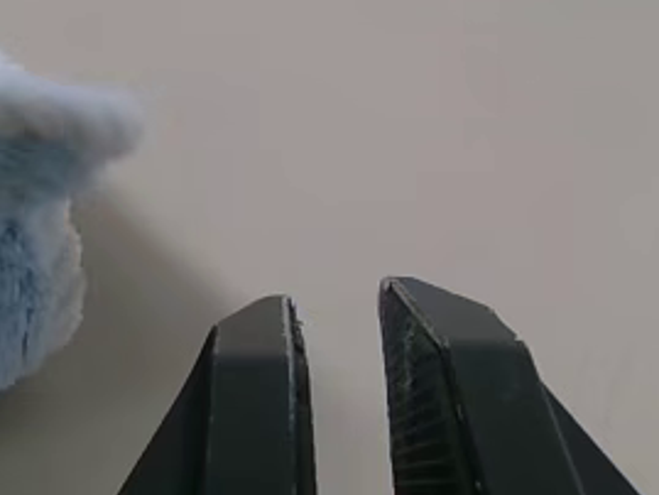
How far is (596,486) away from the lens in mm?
68

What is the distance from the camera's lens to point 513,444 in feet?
0.23

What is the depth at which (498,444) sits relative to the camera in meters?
0.07

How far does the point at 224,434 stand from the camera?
69 mm

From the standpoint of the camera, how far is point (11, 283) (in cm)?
11.7

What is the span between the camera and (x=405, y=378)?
3.34 inches
